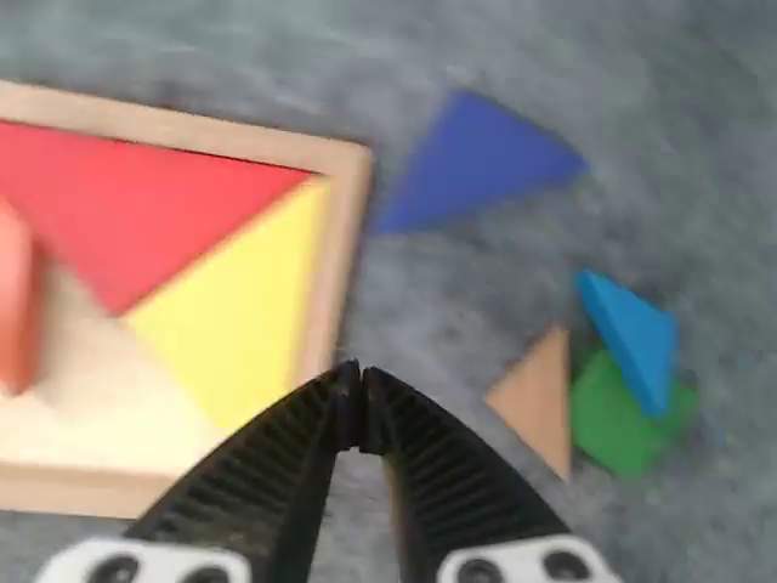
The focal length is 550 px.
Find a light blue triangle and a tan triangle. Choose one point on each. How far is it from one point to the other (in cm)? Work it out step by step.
Light blue triangle: pixel (631, 334), depth ≈ 16.0 cm
Tan triangle: pixel (540, 394), depth ≈ 16.8 cm
Offset in the image plane ≈ 3.1 cm
Depth offset = 16.8 − 16.0 = 0.8 cm
Straight-line distance = √(offset in the image plane² + depth offset²) = √(3.1² + 0.8²) = 3.2 cm
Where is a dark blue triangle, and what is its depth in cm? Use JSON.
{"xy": [474, 157], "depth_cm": 15.3}
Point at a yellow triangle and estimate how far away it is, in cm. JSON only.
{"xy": [244, 321], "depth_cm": 15.8}
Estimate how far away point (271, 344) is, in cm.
16.0
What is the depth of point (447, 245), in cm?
16.7
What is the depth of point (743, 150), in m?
0.17
